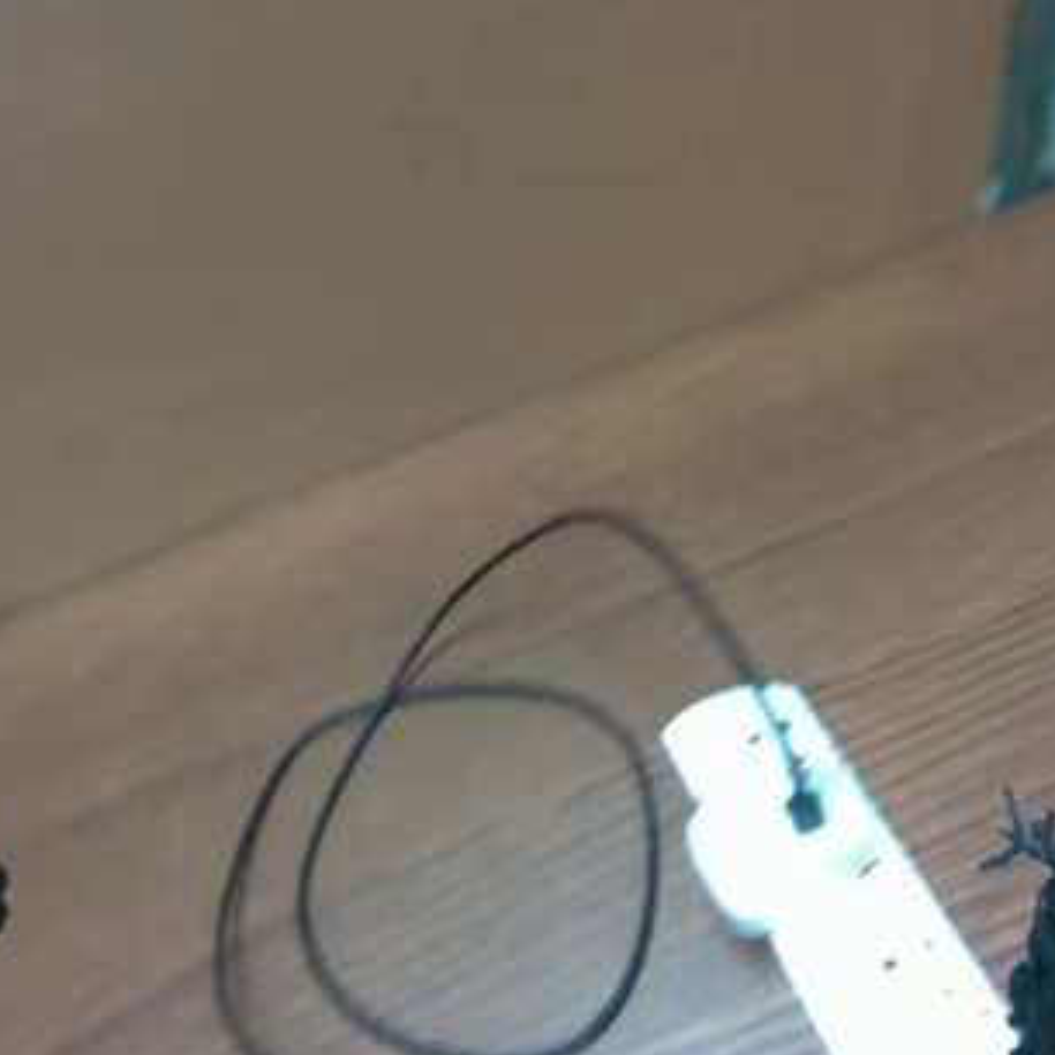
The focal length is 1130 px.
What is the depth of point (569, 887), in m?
0.51
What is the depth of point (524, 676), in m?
0.59
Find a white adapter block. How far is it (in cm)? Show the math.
Position in the image: (818, 890)
Edges: (777, 954), (913, 865)
Span in the image = √((913 − 777)² + (954 − 865)²) = 163 px
Actual span ≈ 6.8 cm
Distance = focal length × actual span / span in the image = 1130 × 6.8 / 163 = 47.1 cm
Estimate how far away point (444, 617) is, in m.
0.62
